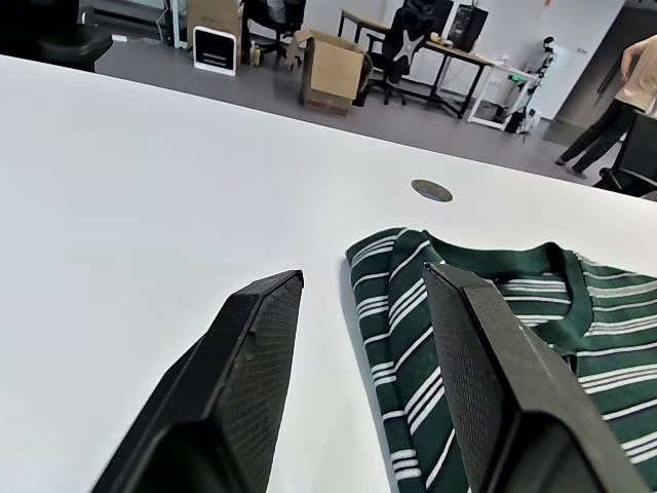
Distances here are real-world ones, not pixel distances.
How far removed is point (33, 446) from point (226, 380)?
0.416 ft

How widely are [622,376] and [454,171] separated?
1.151ft

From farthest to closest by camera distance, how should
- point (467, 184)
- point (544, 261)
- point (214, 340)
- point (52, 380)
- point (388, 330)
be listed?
1. point (467, 184)
2. point (544, 261)
3. point (388, 330)
4. point (52, 380)
5. point (214, 340)

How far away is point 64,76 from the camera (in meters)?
0.360

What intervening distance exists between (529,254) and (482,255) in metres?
0.048

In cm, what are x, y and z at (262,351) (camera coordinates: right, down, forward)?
(-1.7, 1.9, 6.7)

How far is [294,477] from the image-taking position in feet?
0.442

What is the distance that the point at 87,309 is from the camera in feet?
0.542

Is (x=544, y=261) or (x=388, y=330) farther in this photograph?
(x=544, y=261)

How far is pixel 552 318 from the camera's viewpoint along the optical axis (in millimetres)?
246

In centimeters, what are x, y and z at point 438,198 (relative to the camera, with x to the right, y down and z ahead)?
(12.8, -8.5, 40.4)

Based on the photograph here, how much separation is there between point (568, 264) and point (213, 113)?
17.10 inches

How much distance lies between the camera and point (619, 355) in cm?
23.5

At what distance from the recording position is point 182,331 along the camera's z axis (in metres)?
0.171

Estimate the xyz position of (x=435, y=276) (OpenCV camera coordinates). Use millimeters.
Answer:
(27, 4, 88)

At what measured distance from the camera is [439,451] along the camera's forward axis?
0.498 feet

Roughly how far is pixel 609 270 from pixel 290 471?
0.367 meters

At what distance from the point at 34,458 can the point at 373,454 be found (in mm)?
138

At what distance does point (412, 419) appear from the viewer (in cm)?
16.3

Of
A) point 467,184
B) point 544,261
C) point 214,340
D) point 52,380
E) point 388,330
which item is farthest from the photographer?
point 467,184

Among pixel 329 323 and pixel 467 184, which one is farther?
pixel 467 184

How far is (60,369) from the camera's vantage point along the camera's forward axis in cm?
14.1
